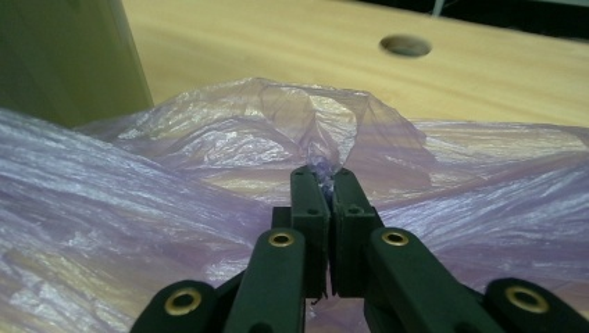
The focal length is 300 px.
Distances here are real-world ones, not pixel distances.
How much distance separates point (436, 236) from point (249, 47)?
0.818 ft

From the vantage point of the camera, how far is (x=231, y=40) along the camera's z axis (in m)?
0.31

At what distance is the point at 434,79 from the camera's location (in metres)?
0.26

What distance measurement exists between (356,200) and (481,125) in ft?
0.56

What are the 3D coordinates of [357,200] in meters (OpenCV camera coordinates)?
(0.017, 0.009, 0.082)

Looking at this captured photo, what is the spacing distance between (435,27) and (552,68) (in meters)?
0.12

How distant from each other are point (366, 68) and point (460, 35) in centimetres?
12.6

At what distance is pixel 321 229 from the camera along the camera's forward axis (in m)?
0.08

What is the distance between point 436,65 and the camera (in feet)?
0.89

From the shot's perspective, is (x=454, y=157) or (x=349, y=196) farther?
(x=454, y=157)

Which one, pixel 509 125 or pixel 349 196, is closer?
pixel 349 196

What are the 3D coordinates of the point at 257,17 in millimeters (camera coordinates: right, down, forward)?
(-42, -175, 352)

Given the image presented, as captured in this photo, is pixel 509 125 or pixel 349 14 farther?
pixel 349 14

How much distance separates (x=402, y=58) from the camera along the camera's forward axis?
28.0cm

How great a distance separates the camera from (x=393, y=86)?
24.9 cm

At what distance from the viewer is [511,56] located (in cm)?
27.9

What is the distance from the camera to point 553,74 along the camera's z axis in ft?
0.84
